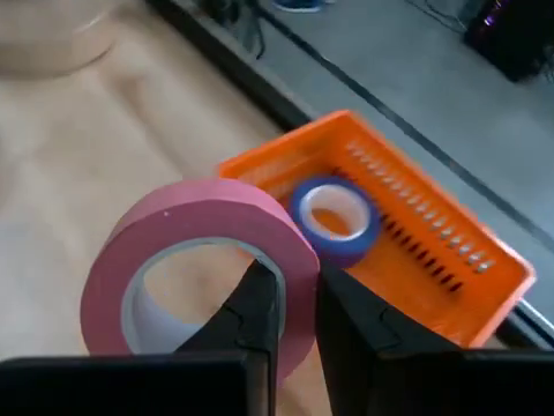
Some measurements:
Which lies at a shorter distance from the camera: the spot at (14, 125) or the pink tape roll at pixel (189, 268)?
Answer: the pink tape roll at pixel (189, 268)
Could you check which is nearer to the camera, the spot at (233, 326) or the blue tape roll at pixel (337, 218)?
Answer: the spot at (233, 326)
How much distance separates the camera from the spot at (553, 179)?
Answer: 1.731 m
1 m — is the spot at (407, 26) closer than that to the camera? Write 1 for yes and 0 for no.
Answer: 0
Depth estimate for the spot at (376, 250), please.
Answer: 0.263 m
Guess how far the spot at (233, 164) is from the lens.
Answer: 0.209 m
